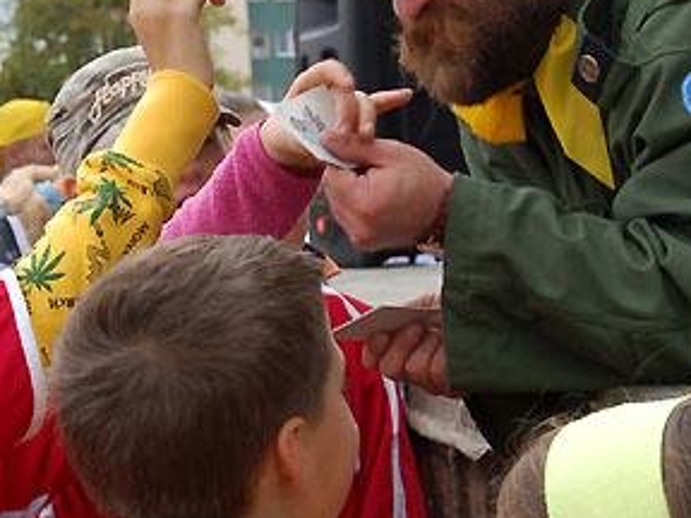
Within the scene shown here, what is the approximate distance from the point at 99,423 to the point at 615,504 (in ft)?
2.31

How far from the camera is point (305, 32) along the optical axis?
8431 mm

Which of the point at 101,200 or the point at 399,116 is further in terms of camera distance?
the point at 399,116

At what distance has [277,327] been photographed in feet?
7.29

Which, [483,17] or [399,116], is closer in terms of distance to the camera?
[483,17]

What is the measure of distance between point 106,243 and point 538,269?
0.62 metres

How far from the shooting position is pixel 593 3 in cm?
292

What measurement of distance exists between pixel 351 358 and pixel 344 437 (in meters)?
0.65

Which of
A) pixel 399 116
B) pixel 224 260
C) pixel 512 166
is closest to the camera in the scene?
pixel 224 260

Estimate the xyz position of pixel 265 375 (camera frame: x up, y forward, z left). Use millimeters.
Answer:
(-144, 2197, 99)

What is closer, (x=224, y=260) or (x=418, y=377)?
(x=224, y=260)

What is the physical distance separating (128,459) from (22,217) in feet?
13.2

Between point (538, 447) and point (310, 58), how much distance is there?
6479 mm

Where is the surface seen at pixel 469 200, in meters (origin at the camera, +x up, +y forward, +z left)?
(0.09, 2.63, -0.18)

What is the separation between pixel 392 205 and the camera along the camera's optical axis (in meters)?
2.66

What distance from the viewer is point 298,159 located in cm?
295

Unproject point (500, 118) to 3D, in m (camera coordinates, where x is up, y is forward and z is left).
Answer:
(0.25, 3.22, -0.27)

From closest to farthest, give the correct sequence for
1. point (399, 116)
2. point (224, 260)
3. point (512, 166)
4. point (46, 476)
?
point (224, 260), point (46, 476), point (512, 166), point (399, 116)

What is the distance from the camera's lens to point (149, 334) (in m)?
2.19

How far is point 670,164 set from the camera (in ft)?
8.64

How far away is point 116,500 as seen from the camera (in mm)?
2225

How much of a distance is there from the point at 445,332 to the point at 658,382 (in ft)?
1.03

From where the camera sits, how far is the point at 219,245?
2.28m
